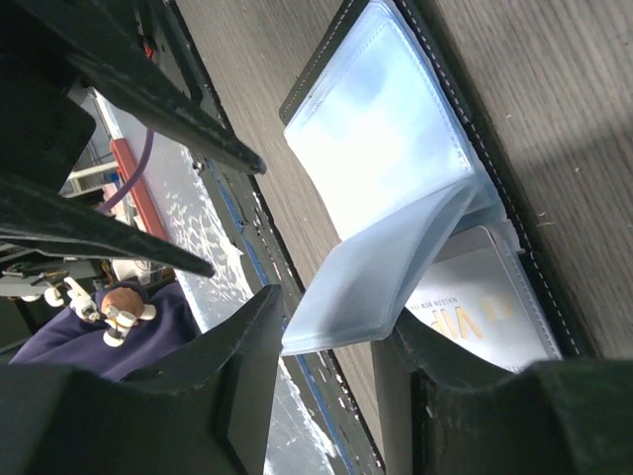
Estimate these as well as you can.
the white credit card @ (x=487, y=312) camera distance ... 137 millimeters
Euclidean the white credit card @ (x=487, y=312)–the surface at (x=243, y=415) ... 89 millimeters
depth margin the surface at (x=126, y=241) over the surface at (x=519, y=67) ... 33 millimeters
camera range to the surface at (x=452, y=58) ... 125 millimeters
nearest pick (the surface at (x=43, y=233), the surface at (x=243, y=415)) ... the surface at (x=243, y=415)
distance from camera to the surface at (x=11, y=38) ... 140 millimeters
